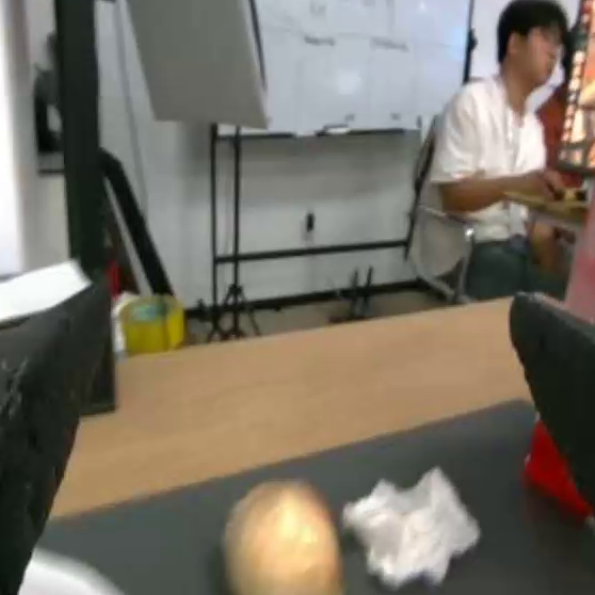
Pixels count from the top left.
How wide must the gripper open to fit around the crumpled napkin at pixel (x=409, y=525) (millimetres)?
85 mm
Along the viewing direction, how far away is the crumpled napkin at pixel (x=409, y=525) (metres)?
0.39 m
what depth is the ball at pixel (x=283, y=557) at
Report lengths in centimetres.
34 cm
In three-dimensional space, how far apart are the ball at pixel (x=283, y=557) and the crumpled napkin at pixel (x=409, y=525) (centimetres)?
11 cm
